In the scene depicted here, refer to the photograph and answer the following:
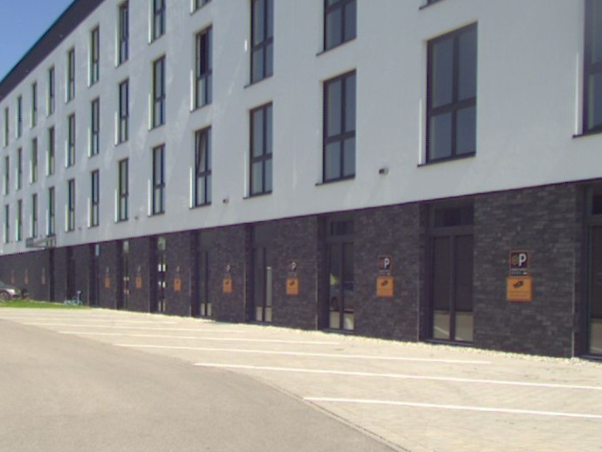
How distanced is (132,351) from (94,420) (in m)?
8.02

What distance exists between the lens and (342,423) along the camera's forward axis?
8.23 metres

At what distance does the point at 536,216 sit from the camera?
15.7 m

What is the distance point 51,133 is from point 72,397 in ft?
124

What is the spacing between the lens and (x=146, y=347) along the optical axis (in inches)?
670

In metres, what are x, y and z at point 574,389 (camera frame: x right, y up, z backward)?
(3.25, -1.92, -10.74)

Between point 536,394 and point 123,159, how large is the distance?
1095 inches

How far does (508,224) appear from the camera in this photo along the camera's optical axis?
16203 millimetres

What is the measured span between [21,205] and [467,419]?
4727 cm

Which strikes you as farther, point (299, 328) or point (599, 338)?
point (299, 328)

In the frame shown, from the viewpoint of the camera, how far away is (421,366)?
13.3m

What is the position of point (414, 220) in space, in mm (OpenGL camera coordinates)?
(2316, 90, -18554)

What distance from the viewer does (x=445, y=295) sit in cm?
1837

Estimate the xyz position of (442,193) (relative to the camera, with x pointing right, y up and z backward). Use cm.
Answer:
(276, 60, -1787)

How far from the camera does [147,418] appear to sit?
8372mm

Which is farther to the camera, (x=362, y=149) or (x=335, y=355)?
(x=362, y=149)

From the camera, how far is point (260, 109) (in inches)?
994

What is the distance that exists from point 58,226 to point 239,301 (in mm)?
21654

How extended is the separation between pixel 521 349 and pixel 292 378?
18.5 feet

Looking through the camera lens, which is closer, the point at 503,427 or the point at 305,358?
the point at 503,427

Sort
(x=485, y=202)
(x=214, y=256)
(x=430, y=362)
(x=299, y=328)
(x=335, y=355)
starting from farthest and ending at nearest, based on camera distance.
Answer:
(x=214, y=256)
(x=299, y=328)
(x=485, y=202)
(x=335, y=355)
(x=430, y=362)

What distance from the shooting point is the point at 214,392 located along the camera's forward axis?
1025 cm

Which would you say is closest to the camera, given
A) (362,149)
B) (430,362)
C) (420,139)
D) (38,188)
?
(430,362)
